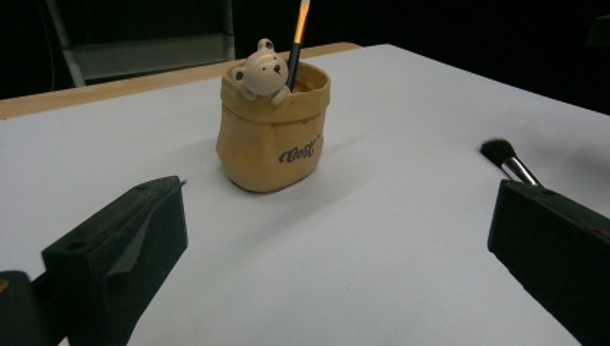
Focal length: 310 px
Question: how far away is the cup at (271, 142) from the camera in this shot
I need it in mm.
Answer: 208 mm

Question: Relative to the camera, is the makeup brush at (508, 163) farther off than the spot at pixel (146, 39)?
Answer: Nope

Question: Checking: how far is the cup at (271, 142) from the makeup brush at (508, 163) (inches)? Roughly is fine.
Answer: 9 in

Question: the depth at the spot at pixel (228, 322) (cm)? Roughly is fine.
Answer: 16 cm

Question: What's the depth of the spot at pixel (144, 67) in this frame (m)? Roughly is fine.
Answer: 1.55 m

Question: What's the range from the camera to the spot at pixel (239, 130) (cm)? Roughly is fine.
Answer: 21 cm

